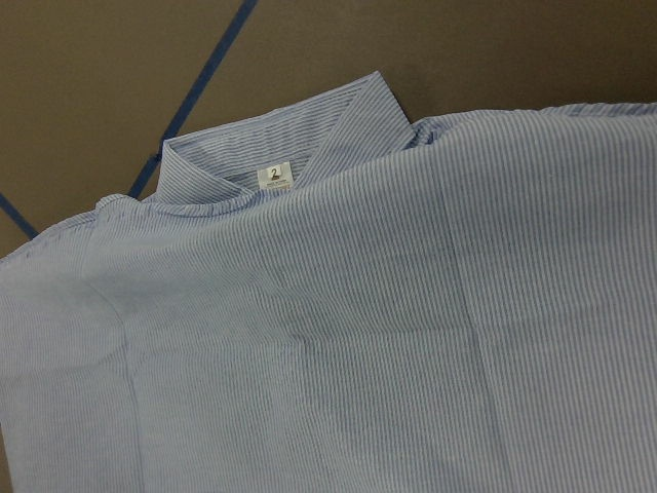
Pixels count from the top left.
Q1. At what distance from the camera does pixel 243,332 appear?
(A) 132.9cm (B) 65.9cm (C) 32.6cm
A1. C

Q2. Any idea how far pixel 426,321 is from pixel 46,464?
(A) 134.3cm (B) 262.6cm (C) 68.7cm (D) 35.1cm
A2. D

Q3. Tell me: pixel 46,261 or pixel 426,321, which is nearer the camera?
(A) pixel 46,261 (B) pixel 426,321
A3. B

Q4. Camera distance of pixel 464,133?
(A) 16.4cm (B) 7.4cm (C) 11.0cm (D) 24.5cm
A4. D

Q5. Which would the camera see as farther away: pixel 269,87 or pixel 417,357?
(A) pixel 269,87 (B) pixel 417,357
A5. A

